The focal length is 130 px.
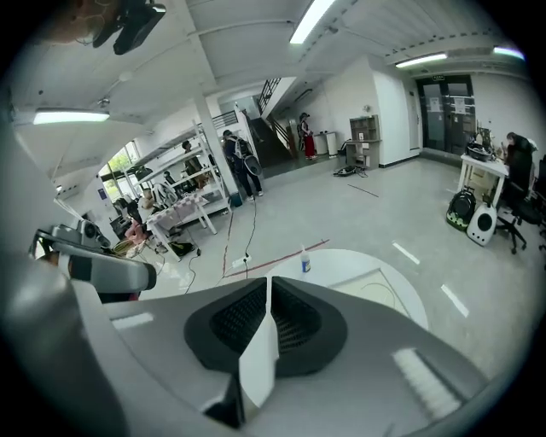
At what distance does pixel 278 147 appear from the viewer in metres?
4.213

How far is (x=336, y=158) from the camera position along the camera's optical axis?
3.287 meters

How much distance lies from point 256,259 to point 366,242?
4.156ft

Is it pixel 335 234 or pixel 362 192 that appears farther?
pixel 362 192

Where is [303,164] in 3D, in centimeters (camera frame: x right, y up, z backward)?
(91.7, 151.9, -355.2)

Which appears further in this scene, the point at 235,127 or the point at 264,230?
the point at 235,127

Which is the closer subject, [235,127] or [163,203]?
[163,203]

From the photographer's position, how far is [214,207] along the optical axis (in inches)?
119.65

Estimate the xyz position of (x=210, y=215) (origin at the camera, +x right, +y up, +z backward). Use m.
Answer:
(-1.607, 0.033, -3.225)

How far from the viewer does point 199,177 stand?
309.7 cm

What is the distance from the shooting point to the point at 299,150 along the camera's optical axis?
4.313 meters

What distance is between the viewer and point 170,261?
6.745 ft

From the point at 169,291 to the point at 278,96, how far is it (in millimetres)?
5634

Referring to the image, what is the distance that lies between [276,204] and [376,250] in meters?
1.879

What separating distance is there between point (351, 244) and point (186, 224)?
12.515 ft

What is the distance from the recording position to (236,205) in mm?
3203

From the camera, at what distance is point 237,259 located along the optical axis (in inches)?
64.78
